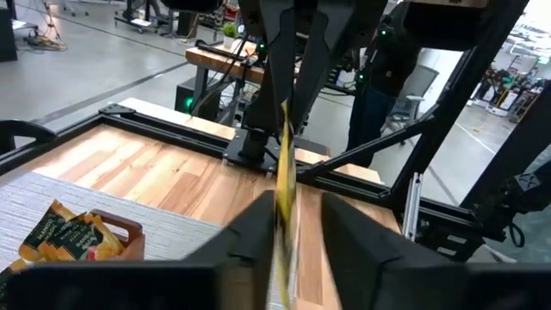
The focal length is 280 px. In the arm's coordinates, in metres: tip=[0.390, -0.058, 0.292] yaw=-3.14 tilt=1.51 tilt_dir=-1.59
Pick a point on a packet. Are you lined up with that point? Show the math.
Packet: pixel (284, 172)
Going straight down, the gripper lands: below the picture
Error right in the picture ≈ -0.011 m
Error up in the picture ≈ 0.003 m
Picture right, in the arm's axes = (cos(yaw), sin(yaw)) = (cos(-3.14), sin(-3.14)) = (-1.000, -0.002)
Picture up, in the arm's axes = (-sin(yaw), cos(yaw)) = (0.002, -1.000)
Move = error right × picture right + error up × picture up = -0.011 × (-1.000, -0.002) + 0.003 × (0.002, -1.000) = (0.011, -0.003) m
New position = tip + move = (0.390, -0.058) + (0.011, -0.003) = (0.401, -0.061) m
Distance to move = √(0.011² + (-0.003)²) = 0.011 m
Lined up (within 0.02 m)? 0.011 < 0.02, so yes
